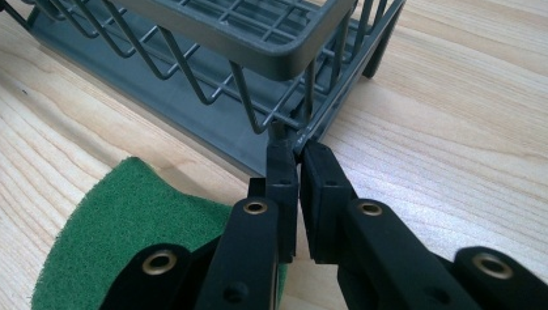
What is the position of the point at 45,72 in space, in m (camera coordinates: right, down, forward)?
(-0.167, -0.060, 0.204)

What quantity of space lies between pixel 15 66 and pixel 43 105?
2.05 inches

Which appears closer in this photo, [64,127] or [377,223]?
[377,223]

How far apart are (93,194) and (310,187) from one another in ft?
0.354

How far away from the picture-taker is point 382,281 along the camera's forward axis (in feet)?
0.176

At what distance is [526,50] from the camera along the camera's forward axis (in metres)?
0.176

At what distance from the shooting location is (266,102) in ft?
0.507

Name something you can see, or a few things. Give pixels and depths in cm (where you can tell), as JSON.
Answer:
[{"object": "sponge", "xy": [128, 220], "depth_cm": 12.7}, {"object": "rack", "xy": [258, 51]}]

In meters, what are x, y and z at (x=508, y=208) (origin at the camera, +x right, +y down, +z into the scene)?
(0.116, 0.027, 0.141)

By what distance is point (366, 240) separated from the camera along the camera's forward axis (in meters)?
0.062

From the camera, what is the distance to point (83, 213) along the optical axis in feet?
0.427

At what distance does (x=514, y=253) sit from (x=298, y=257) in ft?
0.332

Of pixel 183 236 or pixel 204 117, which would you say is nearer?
pixel 183 236

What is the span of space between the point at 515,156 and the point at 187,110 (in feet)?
0.593

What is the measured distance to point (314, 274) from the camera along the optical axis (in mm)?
136

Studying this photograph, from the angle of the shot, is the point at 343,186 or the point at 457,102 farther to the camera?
the point at 457,102

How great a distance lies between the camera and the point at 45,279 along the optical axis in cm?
12.4

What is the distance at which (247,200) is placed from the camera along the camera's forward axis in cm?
7.6
